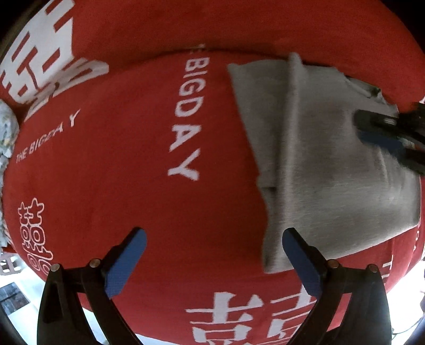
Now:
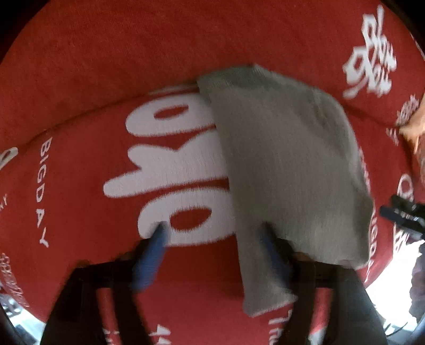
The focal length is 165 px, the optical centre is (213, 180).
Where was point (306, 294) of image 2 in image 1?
on the gripper
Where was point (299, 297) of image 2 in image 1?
on the gripper
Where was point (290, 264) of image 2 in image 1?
on the gripper
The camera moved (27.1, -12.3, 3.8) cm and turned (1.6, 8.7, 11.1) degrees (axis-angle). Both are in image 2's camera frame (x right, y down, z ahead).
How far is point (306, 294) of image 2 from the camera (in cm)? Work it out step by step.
Same point in image 1: it moves with the camera, so can't triangulate
Depth: about 5.1 cm
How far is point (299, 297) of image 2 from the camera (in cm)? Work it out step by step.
Same point in image 1: it moves with the camera, so can't triangulate
Depth: about 5.1 cm
